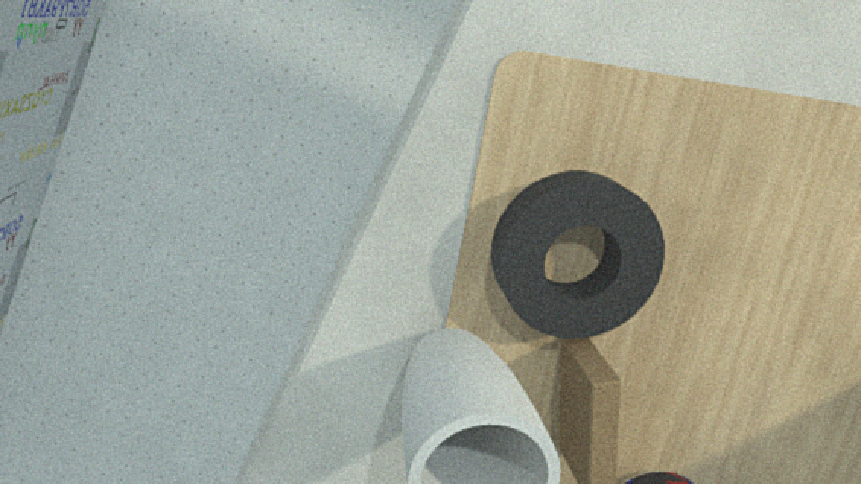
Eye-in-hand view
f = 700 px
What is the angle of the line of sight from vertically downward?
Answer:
19°
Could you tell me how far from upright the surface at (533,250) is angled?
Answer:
90°
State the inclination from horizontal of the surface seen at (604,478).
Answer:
0°
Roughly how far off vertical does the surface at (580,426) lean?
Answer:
0°
